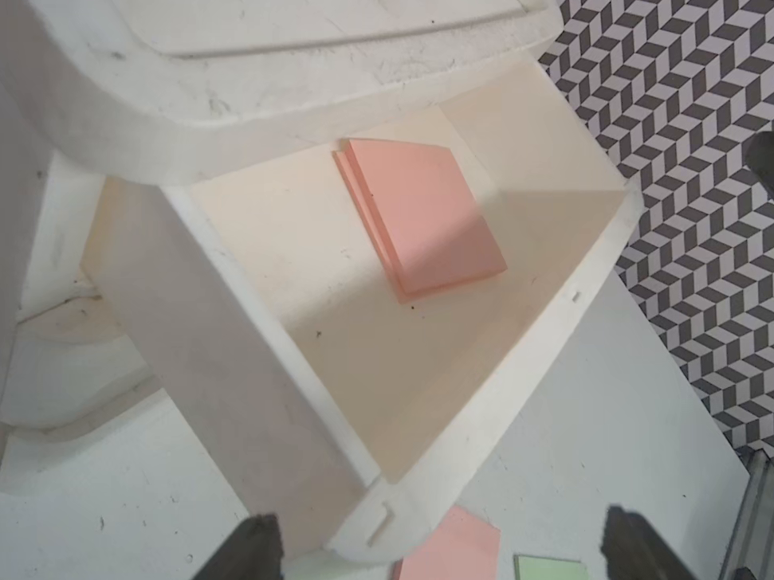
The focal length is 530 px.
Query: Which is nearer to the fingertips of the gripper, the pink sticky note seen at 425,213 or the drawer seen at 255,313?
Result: the drawer
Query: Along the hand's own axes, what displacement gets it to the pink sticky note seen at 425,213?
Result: 0.1 inches right, 1.2 inches down and 7.3 inches forward
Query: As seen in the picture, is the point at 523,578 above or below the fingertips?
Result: below
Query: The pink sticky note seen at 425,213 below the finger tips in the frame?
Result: no
